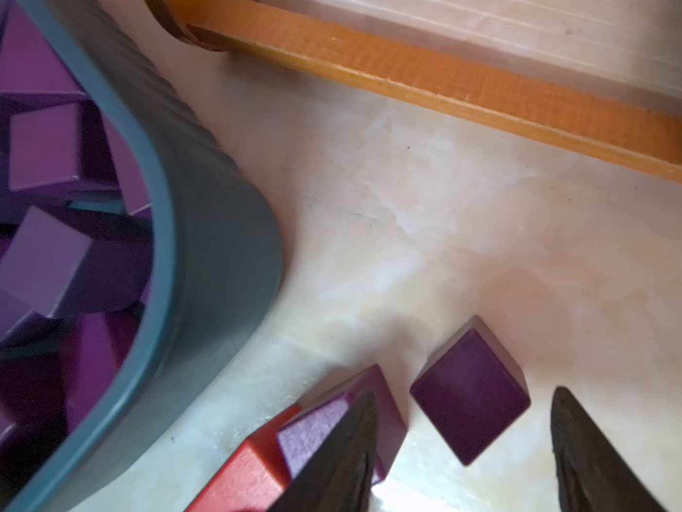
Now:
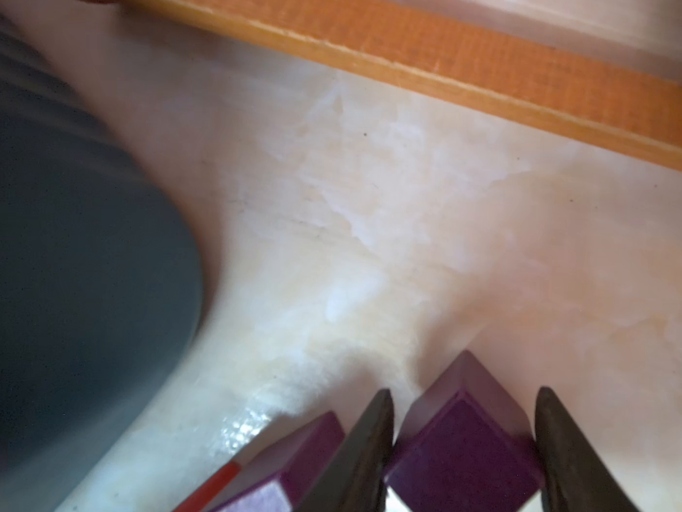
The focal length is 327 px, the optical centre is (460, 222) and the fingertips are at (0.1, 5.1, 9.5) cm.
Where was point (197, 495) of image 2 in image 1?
[266, 426]
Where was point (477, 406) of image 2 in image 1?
[483, 342]
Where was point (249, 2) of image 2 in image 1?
[334, 52]
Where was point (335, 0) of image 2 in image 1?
[394, 50]
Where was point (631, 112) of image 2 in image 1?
[610, 129]
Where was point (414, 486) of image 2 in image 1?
[431, 399]
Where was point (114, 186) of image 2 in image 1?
[234, 180]
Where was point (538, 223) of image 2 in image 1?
[543, 217]
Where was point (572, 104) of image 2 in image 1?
[566, 124]
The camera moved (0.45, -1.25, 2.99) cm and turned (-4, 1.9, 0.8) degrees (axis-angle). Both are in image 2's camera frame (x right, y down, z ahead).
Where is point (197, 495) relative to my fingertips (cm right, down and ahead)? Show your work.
Match in image 1: (266, 426)
Lens distortion: small
Without the rotation = (266, 426) rotated by (4, -1.9, -0.8) degrees = (262, 402)
Disparity in y = 402 − 495 = -93 px
Pixels from centre = 402 − 222 = 180 px
Depth = (focal length × move down − pixels from centre × move ahead) / disparity = (327 × (-1.25) − 180 × 2.99) / (-93) = (-408.75 − 538.2) / (-93) = -946.95 / (-93) = 10.2 cm
Right of the camera ≈ -8.2 cm
Down from the camera ≈ 8.0 cm
Offset = (right, down, depth) − fingertips = (-8.2, 8.0, 10.2) − (0.1, 5.1, 9.5) = (-8.3, 2.9, 0.7) cm
Between the fingers? no
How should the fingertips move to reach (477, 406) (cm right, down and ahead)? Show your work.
Match in image 1: (483, 342)
Lens distortion: small
Without the rotation = (483, 342) rotated by (4, -1.9, -0.8) degrees = (473, 316)
Disparity in y = 316 − 406 = -90 px
Pixels from centre = 316 − 222 = 94 px
Depth = (focal length × move down − pixels from centre × move ahead) / disparity = (327 × (-1.25) − 94 × 2.99) / (-90) = (-408.75 − 281.06) / (-90) = -689.81 / (-90) = 7.7 cm
Right of the camera ≈ 0.4 cm
Down from the camera ≈ 4.0 cm
Offset = (right, down, depth) − fingertips = (0.4, 4.0, 7.7) − (0.1, 5.1, 9.5) = (0.3, -1.1, -1.8) cm
Between the fingers? maybe
